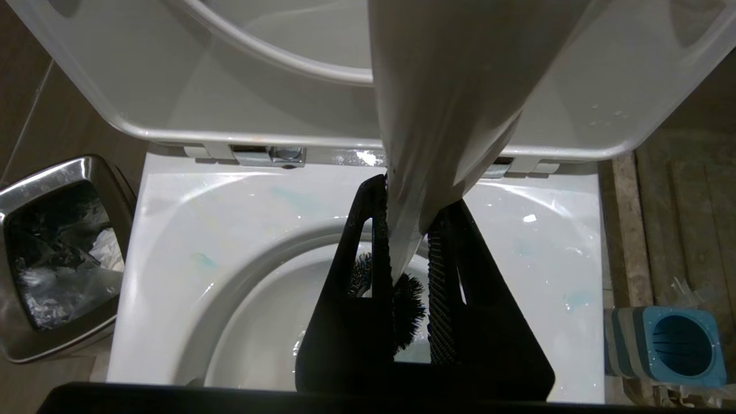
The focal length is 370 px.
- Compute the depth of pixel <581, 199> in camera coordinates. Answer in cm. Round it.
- 31 centimetres
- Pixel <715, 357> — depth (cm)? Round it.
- 49 centimetres
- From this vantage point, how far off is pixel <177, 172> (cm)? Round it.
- 32 centimetres
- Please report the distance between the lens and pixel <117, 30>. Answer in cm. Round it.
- 20 centimetres
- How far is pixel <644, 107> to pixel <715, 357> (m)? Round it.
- 0.47 metres
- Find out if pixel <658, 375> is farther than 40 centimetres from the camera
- yes
